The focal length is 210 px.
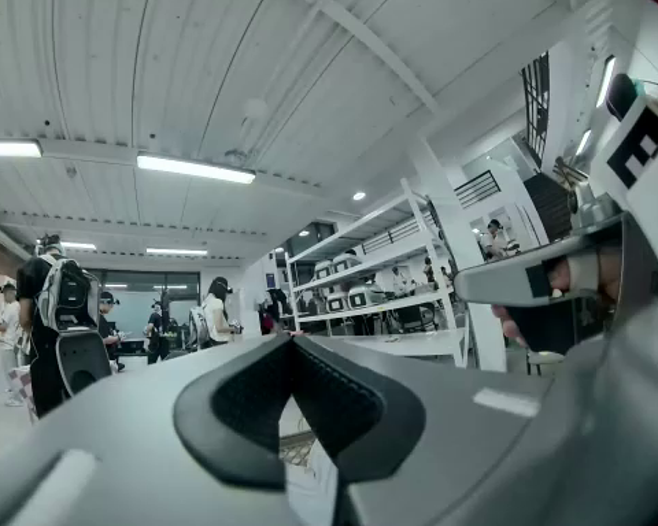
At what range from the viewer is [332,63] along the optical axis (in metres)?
1.262

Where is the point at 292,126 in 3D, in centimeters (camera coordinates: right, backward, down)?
(-32.7, -181.9, -139.5)

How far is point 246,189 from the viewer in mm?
2590

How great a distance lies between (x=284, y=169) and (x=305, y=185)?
0.494m

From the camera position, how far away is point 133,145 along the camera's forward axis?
127.5 cm

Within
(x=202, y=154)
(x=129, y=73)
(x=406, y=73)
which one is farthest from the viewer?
(x=202, y=154)

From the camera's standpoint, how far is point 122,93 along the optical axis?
2.562 ft

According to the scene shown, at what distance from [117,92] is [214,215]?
2.334m

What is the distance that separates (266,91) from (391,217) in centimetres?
169.6

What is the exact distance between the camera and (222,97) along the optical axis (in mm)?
1256

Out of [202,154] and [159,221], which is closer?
[202,154]

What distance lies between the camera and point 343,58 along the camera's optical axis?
1.231 meters

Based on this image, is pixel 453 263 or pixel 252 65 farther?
pixel 453 263

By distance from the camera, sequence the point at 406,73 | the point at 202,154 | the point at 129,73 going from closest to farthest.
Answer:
the point at 129,73, the point at 406,73, the point at 202,154

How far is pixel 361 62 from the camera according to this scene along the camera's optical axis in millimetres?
1299

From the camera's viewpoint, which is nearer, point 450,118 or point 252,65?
point 252,65

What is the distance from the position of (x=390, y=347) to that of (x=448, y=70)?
2775 millimetres

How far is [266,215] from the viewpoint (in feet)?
11.318

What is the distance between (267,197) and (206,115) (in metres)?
1.628

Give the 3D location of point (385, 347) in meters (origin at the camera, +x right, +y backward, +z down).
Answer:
(0.561, -1.986, 0.814)

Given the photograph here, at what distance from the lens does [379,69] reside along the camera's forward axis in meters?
1.396

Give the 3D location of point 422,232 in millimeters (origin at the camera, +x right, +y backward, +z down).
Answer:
(759, -1633, -232)

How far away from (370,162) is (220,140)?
1.860 meters
